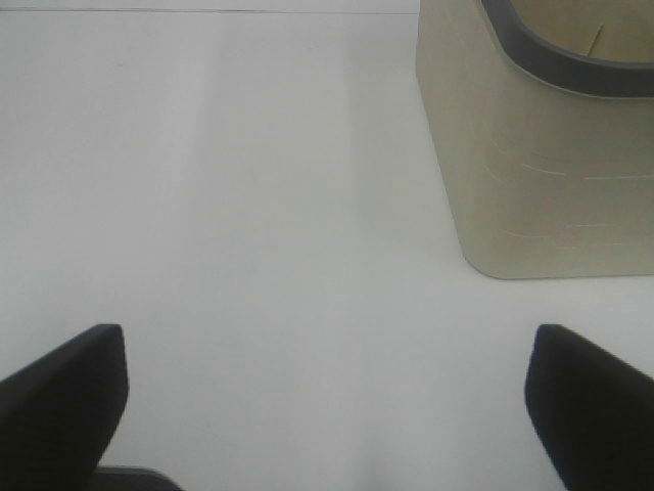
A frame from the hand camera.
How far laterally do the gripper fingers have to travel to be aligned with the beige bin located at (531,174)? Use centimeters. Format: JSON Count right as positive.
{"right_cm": 13.0}
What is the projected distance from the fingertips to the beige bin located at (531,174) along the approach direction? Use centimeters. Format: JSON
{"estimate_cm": 20.3}
